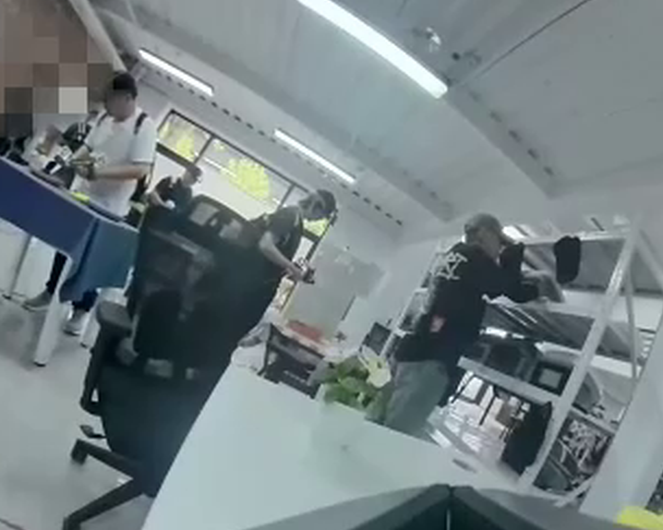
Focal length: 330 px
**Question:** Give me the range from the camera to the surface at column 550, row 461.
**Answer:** 107.4 centimetres

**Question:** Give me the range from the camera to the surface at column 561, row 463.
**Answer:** 107.1 centimetres

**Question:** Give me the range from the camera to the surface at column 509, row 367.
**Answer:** 157.2 centimetres

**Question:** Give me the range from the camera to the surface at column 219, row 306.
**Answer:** 130.9 centimetres

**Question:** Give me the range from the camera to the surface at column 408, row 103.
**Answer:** 300.3 centimetres

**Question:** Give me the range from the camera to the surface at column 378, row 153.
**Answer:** 423.8 centimetres

